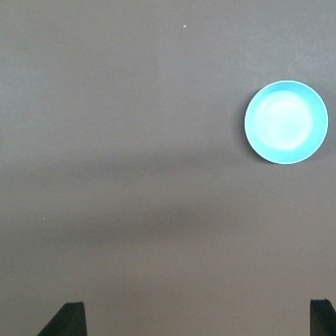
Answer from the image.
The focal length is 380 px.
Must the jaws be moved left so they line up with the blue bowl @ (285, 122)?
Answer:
No.
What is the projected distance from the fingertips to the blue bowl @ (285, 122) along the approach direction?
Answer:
For the fingertips to be even with the blue bowl @ (285, 122), the arm must advance 42.5cm.
